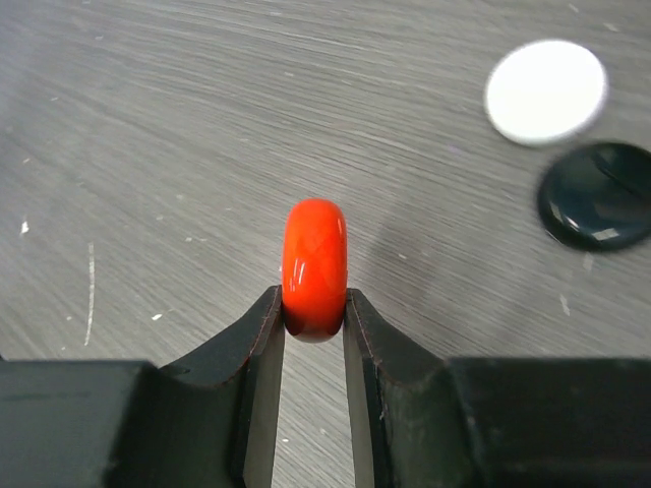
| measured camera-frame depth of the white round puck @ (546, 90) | 181 millimetres |
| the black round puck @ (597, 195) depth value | 162 millimetres |
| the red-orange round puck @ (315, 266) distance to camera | 119 millimetres |
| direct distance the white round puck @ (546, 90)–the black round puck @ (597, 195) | 55 millimetres |
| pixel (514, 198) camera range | 194 millimetres |
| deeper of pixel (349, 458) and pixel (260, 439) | Pixel (349, 458) |
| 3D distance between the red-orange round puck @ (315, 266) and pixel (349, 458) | 133 millimetres |
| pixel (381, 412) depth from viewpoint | 54 millimetres |
